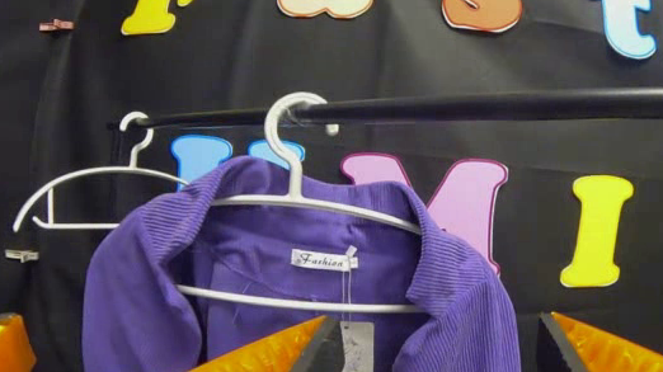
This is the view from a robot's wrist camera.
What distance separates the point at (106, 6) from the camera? 90.3 cm.
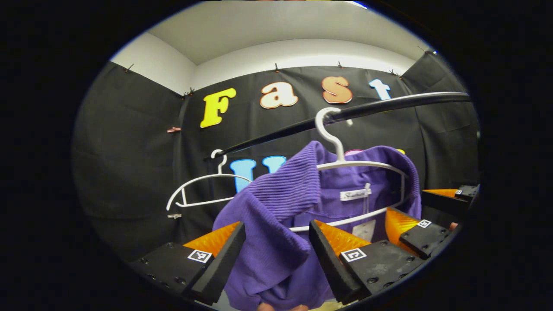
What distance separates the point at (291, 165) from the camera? 15.0 cm.
